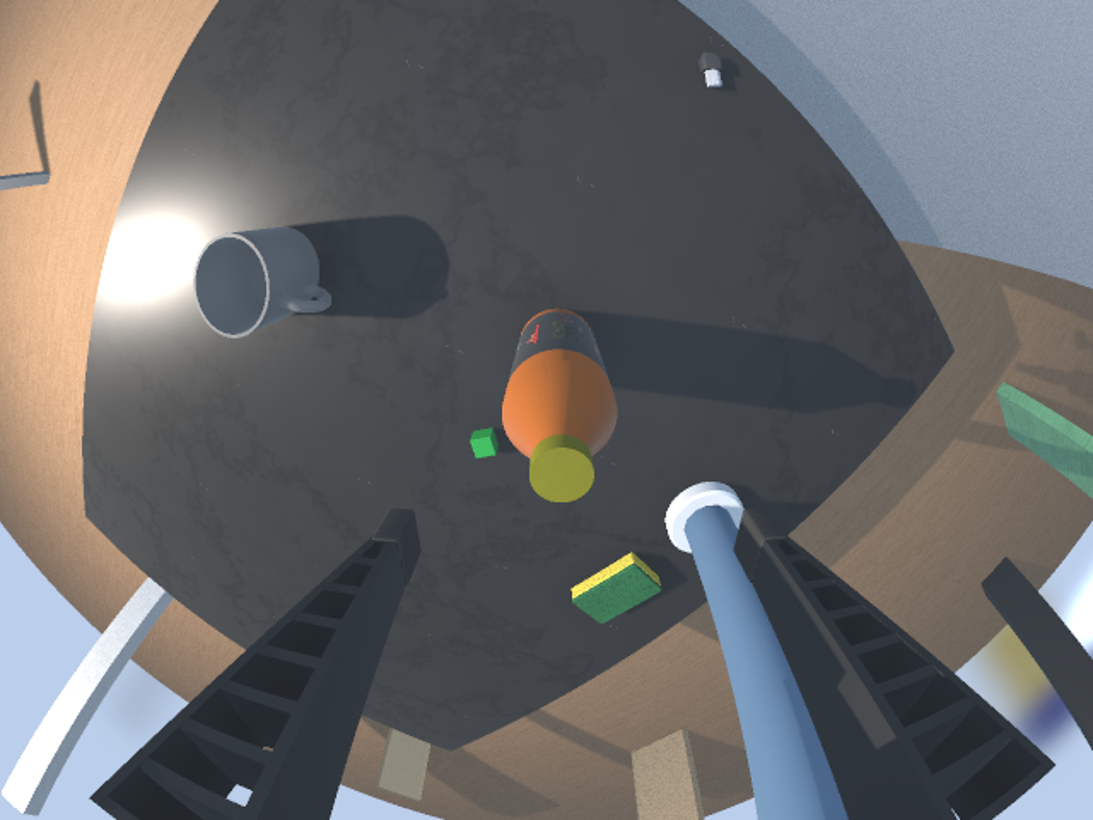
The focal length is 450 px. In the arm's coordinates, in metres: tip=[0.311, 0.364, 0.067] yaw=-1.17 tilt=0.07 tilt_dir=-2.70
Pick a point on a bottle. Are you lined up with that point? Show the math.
Bottle: at (559, 404)
Where the gripper would land: (571, 420)
Error right in the image ~ -0.006 m
Error up in the image ~ 0.006 m
Image right, in the arm's axes = (cos(yaw), sin(yaw)) = (cos(-1.17), sin(-1.17)) = (0.390, -0.921)
Image up, in the arm's axes = (-sin(yaw), cos(yaw)) = (0.921, 0.390)
Move = error right * image right + error up * image up = -0.006 * (0.390, -0.921) + 0.006 * (0.921, 0.390) = (0.003, 0.008) m
Target = tip + move = (0.311, 0.364) + (0.003, 0.008) = (0.314, 0.372) m
Distance to move = sqrt(0.003**2 + 0.008**2) = 0.009 m
Lined up (within 0.02 m)? 0.009 < 0.02, so yes
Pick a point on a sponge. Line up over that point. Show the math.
Sponge: at (615, 588)
Where the gripper would land: (571, 420)
Error right in the image ~ 0.068 m
Error up in the image ~ -0.298 m
Image right, in the arm's axes = (cos(yaw), sin(yaw)) = (cos(-1.17), sin(-1.17)) = (0.390, -0.921)
Image up, in the arm's axes = (-sin(yaw), cos(yaw)) = (0.921, 0.390)
Move = error right * image right + error up * image up = 0.068 * (0.390, -0.921) + (-0.298) * (0.921, 0.390) = (-0.248, -0.179) m
Target = tip + move = (0.311, 0.364) + (-0.248, -0.179) = (0.063, 0.185) m
Distance to move = sqrt((-0.248)**2 + (-0.179)**2) = 0.306 m
Lined up to begin with (within 0.02 m)? 0.306 >= 0.02, so no
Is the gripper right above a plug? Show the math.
Plug: at (711, 69)
Where the gripper would land: (571, 420)
Error right in the image ~ 0.126 m
Error up in the image ~ 0.248 m
Image right, in the arm's axes = (cos(yaw), sin(yaw)) = (cos(-1.17), sin(-1.17)) = (0.390, -0.921)
Image up, in the arm's axes = (-sin(yaw), cos(yaw)) = (0.921, 0.390)
Move = error right * image right + error up * image up = 0.126 * (0.390, -0.921) + 0.248 * (0.921, 0.390) = (0.278, -0.019) m
Target = tip + move = (0.311, 0.364) + (0.278, -0.019) = (0.589, 0.345) m
Distance to move = sqrt(0.278**2 + (-0.019)**2) = 0.279 m
Lined up (within 0.02 m)? 0.279 >= 0.02, so no
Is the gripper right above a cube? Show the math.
Cube: at (484, 443)
Where the gripper would land: (571, 420)
Error right in the image ~ -0.074 m
Error up in the image ~ -0.105 m
Image right, in the arm's axes = (cos(yaw), sin(yaw)) = (cos(-1.17), sin(-1.17)) = (0.390, -0.921)
Image up, in the arm's axes = (-sin(yaw), cos(yaw)) = (0.921, 0.390)
Move = error right * image right + error up * image up = -0.074 * (0.390, -0.921) + (-0.105) * (0.921, 0.390) = (-0.126, 0.027) m
Target = tip + move = (0.311, 0.364) + (-0.126, 0.027) = (0.185, 0.391) m
Distance to move = sqrt((-0.126)**2 + 0.027**2) = 0.129 m
Lined up (within 0.02 m)? 0.129 >= 0.02, so no
